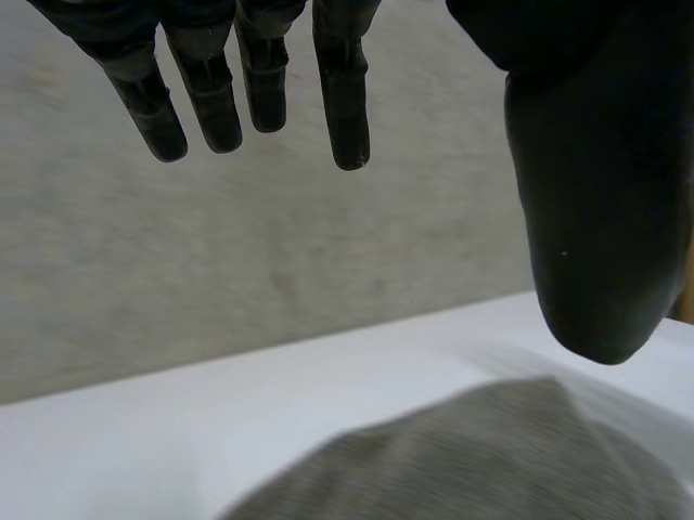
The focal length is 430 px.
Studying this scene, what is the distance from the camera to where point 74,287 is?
56.3cm

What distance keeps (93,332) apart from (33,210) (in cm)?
17.5

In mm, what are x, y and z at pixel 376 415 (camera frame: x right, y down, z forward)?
(33, 173, 484)

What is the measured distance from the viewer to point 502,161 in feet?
2.86

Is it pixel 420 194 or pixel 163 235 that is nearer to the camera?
pixel 163 235

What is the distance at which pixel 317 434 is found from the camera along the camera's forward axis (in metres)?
0.46

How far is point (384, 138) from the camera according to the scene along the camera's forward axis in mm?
740

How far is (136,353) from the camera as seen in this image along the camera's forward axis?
24.05 inches

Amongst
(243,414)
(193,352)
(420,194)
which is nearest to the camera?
(243,414)

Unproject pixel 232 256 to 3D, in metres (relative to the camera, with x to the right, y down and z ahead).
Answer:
(-0.177, -0.011, 0.652)

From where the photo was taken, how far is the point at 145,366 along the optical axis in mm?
619

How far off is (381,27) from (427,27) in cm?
9.6

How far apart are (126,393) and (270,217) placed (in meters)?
0.32

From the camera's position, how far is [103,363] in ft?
1.95

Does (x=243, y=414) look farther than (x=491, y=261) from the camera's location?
No

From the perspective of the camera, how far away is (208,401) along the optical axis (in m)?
0.54

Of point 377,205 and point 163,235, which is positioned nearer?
point 163,235

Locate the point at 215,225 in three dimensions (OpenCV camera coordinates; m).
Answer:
(-0.198, -0.056, 0.633)

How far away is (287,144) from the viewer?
66.4 centimetres

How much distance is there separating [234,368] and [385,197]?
0.38 metres

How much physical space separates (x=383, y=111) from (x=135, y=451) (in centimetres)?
61.3

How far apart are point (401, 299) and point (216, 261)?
1.157ft

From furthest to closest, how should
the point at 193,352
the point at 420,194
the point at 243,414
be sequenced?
the point at 420,194
the point at 193,352
the point at 243,414
